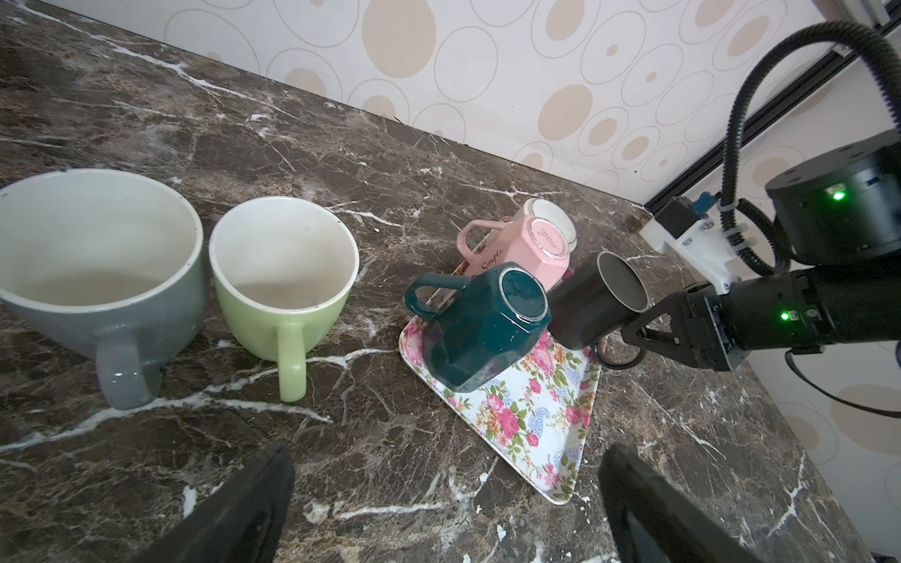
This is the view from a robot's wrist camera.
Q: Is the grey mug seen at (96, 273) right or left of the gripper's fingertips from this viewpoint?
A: left
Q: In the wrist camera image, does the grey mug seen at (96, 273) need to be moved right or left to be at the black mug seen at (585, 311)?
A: right
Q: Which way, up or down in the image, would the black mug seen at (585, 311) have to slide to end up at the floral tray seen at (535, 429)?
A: down
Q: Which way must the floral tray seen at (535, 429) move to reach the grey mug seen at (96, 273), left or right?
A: left
